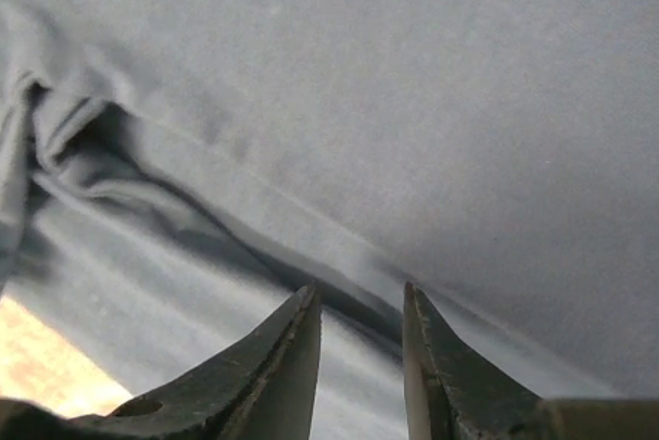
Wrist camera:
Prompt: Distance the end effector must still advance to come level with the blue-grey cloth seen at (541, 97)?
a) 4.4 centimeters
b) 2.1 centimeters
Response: b)

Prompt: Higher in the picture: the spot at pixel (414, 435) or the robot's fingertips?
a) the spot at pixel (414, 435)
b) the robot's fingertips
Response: b)

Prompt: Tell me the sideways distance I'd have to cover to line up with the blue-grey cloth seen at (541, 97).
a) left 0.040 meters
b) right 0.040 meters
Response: b)

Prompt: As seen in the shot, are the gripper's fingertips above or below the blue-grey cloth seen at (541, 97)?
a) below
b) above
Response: a)

